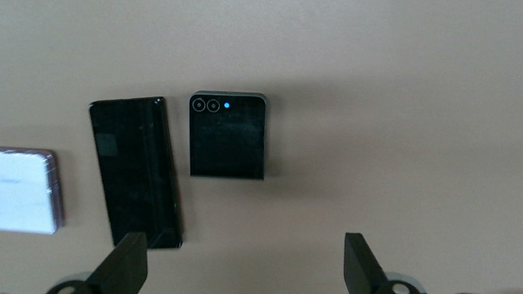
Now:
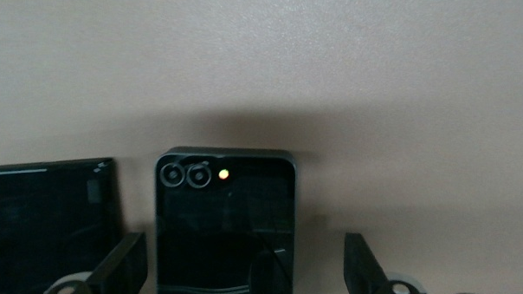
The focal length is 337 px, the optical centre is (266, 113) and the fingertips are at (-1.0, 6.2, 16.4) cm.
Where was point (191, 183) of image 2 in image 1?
[209, 109]
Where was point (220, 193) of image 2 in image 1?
[224, 115]
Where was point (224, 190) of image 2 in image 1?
[227, 114]
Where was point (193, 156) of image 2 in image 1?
[210, 95]
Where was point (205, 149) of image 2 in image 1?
[217, 92]
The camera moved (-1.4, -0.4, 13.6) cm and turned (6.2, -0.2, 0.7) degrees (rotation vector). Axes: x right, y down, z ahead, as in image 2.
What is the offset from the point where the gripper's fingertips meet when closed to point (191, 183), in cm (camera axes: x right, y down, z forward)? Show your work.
Same point in image 1: (209, 109)
Lens distortion: small
Corrected for the turn = (209, 109) rotated by (-6.2, 0.2, -0.7) degrees = (210, 146)
Shift in y = 146 - 183 = -37 px
Pixels from centre = 146 - 113 = 33 px
Depth = (focal length · move down - pixels from centre · move ahead) / shift = (337 · (-0.4) - 33 · 13.6) / (-37) = (-134.8 - 448.8) / (-37) = -583.6 / (-37) = 15.8 cm
Right of the camera = (x - centre x) · depth / focal length = (191 - 266) · 15.8 / 337 = -3.5 cm
Down from the camera = (y - centre y) · depth / focal length = (183 - 113) · 15.8 / 337 = 3.3 cm
Offset = (right, down, depth) - fingertips = (-3.5, 3.3, 15.8) - (-1.0, 6.2, 16.4) = (-2.5, -2.9, -0.6) cm
Would the fingertips close on that exact spot? no
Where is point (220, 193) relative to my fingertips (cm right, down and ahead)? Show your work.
Same point in image 1: (224, 115)
Lens distortion: small
Corrected for the turn = (224, 115) rotated by (-6.2, 0.2, -0.7) degrees = (225, 152)
Shift in y = 152 - 193 = -41 px
Pixels from centre = 152 - 113 = 39 px
Depth = (focal length · move down - pixels from centre · move ahead) / shift = (337 · (-0.4) - 39 · 13.6) / (-41) = (-134.8 - 530.4) / (-41) = -665.2 / (-41) = 16.2 cm
Right of the camera = (x - centre x) · depth / focal length = (220 - 266) · 16.2 / 337 = -2.2 cm
Down from the camera = (y - centre y) · depth / focal length = (193 - 113) · 16.2 / 337 = 3.8 cm
Offset = (right, down, depth) - fingertips = (-2.2, 3.8, 16.2) - (-1.0, 6.2, 16.4) = (-1.2, -2.4, -0.2) cm
Would the fingertips close on that exact spot? no
